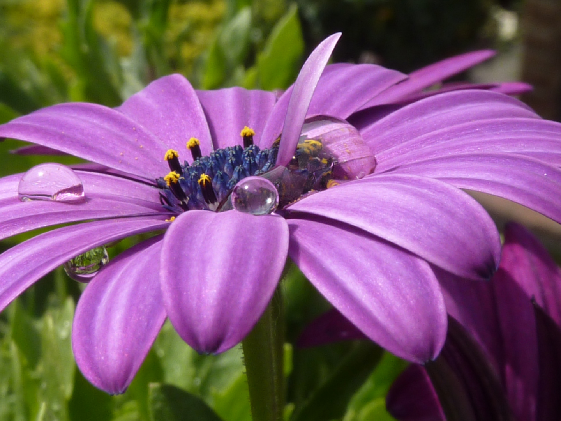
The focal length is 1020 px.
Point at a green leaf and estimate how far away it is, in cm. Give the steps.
Position in the image: (281, 53)
Opposite edges: (270, 90), (295, 6)
Size in pixels = √((295 − 270)² + (90 − 6)²) = 88 px
Real size ≈ 1.2 cm
Distance from the camera = focal length × real size / size in pixels = 1020 × 1.2 / 88 = 13.9 cm
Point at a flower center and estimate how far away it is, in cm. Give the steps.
Position in the image: (237, 167)
Opposite edges: (158, 182), (335, 162)
Size in pixels = √((335 − 158)² + (182 − 162)²) = 178 px
Real size ≈ 1.6 cm
Distance from the camera = focal length × real size / size in pixels = 1020 × 1.6 / 178 = 9.2 cm
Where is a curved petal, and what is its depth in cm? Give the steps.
Position in the image: (416, 220)
Opposite edges: (297, 201), (498, 245)
Size in pixels = √((498 − 297)² + (245 − 201)²) = 206 px
Real size ≈ 1.4 cm
Distance from the camera = focal length × real size / size in pixels = 1020 × 1.4 / 206 = 6.9 cm
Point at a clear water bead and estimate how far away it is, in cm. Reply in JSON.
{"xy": [51, 184], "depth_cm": 8.0}
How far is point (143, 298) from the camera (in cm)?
6.8
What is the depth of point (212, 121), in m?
0.100
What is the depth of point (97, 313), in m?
0.068
